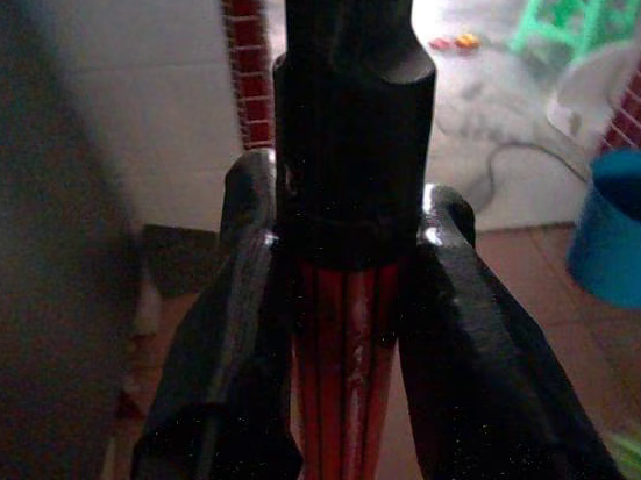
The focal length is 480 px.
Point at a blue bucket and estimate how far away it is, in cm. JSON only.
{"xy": [631, 227], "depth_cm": 85.2}
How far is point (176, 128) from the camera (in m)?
0.91
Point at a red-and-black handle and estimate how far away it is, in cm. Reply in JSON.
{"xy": [342, 364], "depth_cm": 8.8}
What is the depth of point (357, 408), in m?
0.10
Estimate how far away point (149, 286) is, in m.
1.01
